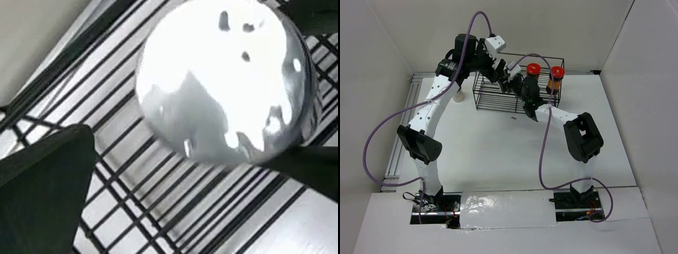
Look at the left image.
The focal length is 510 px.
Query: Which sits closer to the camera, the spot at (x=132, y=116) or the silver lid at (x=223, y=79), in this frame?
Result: the silver lid at (x=223, y=79)
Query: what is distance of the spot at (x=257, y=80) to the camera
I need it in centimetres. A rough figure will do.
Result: about 16 centimetres
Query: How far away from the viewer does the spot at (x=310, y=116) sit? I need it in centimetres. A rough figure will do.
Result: about 17 centimetres
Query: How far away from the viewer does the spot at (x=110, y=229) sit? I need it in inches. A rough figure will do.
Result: about 21 inches
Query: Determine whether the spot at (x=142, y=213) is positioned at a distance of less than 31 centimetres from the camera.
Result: no
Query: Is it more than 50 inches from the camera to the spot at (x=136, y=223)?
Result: no
